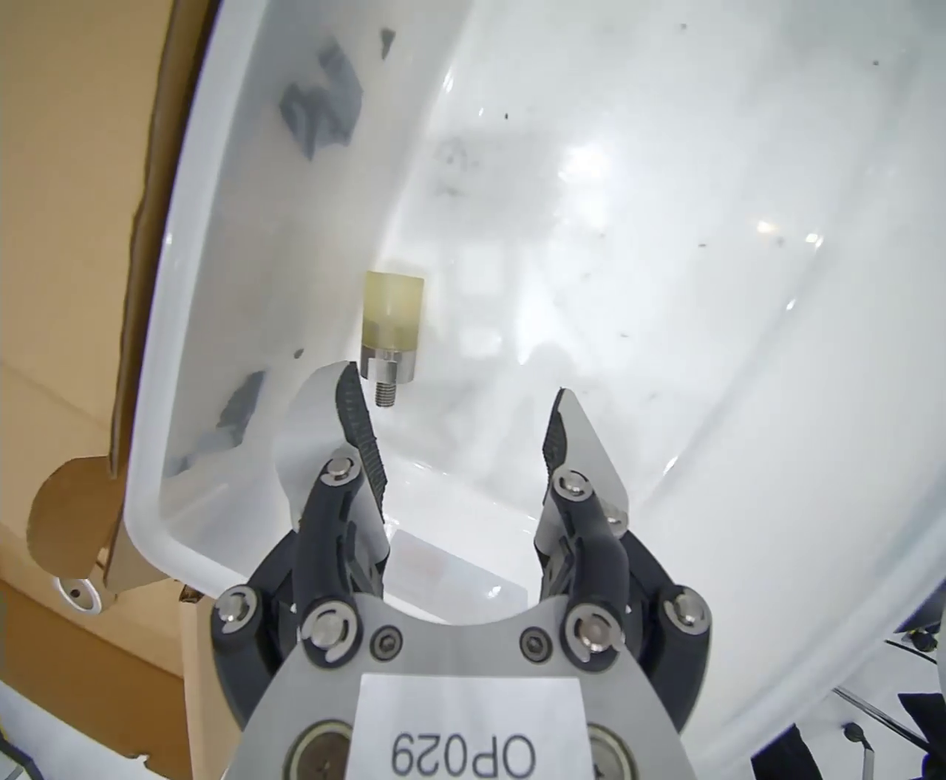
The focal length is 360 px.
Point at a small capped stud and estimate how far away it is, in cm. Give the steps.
Pixel: (391, 326)
Edge pixels: (382, 406), (395, 273)
Span in the image = sqrt((395 - 382)^2 + (406 - 273)^2) = 134 px
True span: about 5.8 cm
Depth = focal length * true span / span in the image = 360 * 5.8 / 134 = 15.6 cm
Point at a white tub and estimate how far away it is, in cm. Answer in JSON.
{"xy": [152, 414], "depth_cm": 8.7}
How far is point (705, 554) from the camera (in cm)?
18.0
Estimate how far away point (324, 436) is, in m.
0.086
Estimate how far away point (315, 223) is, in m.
0.112
